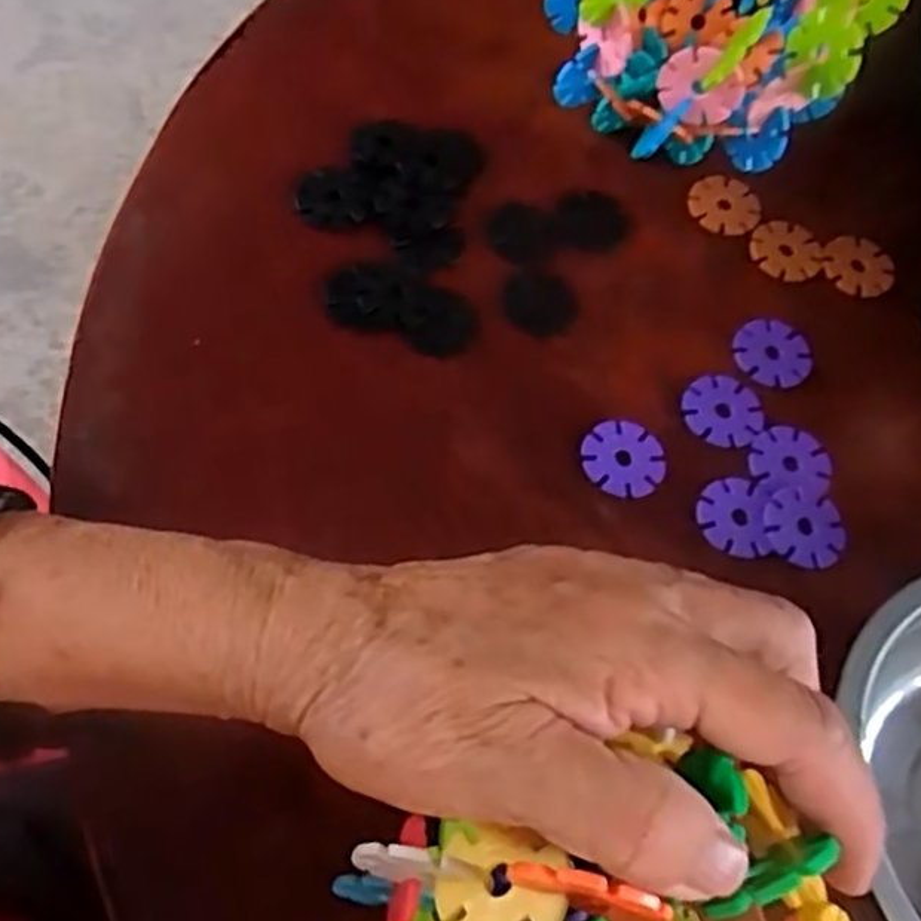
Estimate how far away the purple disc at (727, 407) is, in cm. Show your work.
Endpoints: (681, 411), (763, 411)
Real span ≈ 3.3 cm
Span in the image = 763 − 681 = 82 px
Focal length ≈ 910 px
Distance = focal length × real span / span in the image = 910 × 3.3 / 82 = 36.6 cm
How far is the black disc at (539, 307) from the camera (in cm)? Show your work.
Endpoints: (501, 304), (578, 304)
Real span ≈ 3.2 cm
Span in the image = 578 − 501 = 77 px
Distance = focal length × real span / span in the image = 910 × 3.2 / 77 = 37.8 cm
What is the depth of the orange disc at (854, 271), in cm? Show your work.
Endpoints: (821, 268), (895, 268)
Real span ≈ 3.3 cm
Span in the image = 895 − 821 = 74 px
Distance = focal length × real span / span in the image = 910 × 3.3 / 74 = 40.6 cm
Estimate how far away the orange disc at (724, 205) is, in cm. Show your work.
Endpoints: (686, 205), (760, 205)
Real span ≈ 3.3 cm
Span in the image = 760 − 686 = 74 px
Distance = focal length × real span / span in the image = 910 × 3.3 / 74 = 40.6 cm
